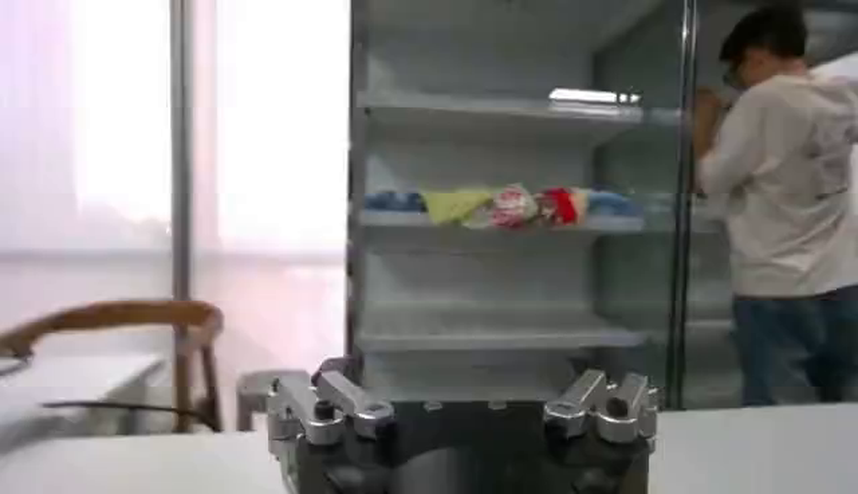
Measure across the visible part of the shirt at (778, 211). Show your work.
Physical size ≈ 60.8 cm
Endpoints: (778, 75), (778, 295)
Size in the image = 295 - 75 = 220 px
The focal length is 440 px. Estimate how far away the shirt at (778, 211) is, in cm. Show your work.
Distance from the camera = focal length × physical size / size in the image = 440 × 60.8 / 220 = 121.6 cm
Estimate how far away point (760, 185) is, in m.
1.233
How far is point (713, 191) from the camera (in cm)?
129.1
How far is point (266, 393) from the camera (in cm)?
147.6
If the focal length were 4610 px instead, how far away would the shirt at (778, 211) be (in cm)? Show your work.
Distance from the camera = focal length × physical size / size in the image = 4610 × 60.8 / 220 = 1274.0 cm
